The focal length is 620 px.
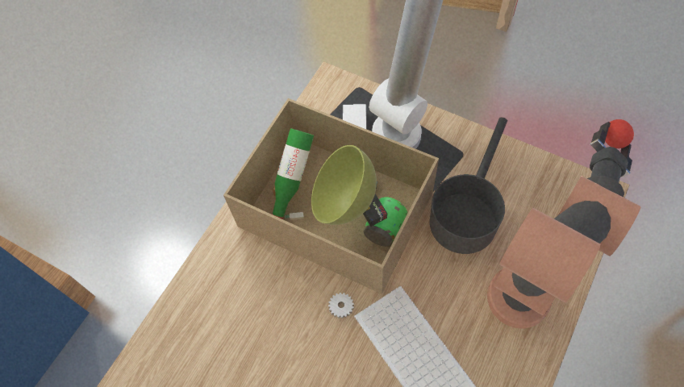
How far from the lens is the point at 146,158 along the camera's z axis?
105.92 inches

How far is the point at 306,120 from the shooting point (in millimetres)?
1569

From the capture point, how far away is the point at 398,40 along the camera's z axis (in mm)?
1370

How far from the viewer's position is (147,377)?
139.7 cm

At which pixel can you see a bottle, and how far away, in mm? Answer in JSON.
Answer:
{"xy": [291, 169], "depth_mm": 1493}

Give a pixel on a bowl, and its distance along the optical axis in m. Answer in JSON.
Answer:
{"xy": [344, 186], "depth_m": 1.466}

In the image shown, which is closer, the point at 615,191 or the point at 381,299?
the point at 615,191

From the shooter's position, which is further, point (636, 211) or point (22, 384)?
point (22, 384)

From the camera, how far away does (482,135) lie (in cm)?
165.8

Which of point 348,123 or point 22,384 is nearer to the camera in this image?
point 348,123

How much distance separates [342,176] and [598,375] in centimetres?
133.4

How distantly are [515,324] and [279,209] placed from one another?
61.0cm

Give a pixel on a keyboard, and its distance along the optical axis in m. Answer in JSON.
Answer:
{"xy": [410, 343], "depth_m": 1.389}

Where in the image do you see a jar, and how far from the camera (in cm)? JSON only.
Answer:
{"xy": [389, 225], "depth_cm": 146.2}

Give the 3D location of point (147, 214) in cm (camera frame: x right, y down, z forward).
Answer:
(-80.1, 8.5, 256.3)

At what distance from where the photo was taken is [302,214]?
1555 mm

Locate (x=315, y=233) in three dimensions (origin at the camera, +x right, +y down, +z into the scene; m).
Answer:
(-0.065, 0.099, 1.542)

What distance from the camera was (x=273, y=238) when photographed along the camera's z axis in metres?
1.50

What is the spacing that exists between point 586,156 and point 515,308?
4.686 feet

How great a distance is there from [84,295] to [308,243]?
1.30 metres

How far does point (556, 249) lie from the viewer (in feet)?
3.13
